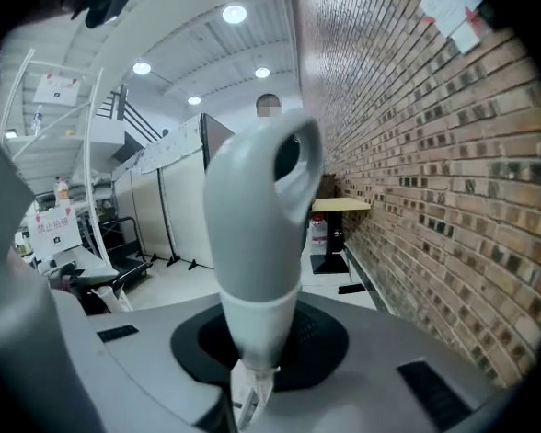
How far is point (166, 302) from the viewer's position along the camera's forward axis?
964 mm

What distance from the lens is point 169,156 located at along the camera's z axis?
1353 millimetres

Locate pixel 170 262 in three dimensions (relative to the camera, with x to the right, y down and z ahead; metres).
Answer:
(-1.414, 0.658, 1.654)

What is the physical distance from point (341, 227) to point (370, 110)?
1.44m

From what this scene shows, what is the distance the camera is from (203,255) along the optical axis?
4.998 feet

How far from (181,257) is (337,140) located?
2725 mm

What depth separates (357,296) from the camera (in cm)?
95.5

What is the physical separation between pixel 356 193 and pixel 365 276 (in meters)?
0.80

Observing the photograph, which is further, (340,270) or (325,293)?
(340,270)

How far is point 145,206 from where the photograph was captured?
166.7 centimetres

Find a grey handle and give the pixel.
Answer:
(254, 233)

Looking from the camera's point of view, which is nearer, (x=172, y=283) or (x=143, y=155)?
(x=172, y=283)

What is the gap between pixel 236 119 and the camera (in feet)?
16.53

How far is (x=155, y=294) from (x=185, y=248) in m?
0.71

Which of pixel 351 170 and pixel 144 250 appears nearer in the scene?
pixel 351 170

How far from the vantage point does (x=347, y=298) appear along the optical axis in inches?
37.76

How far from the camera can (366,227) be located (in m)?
1.10

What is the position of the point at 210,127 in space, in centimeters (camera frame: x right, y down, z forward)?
(-61.7, -93.2, 122.5)
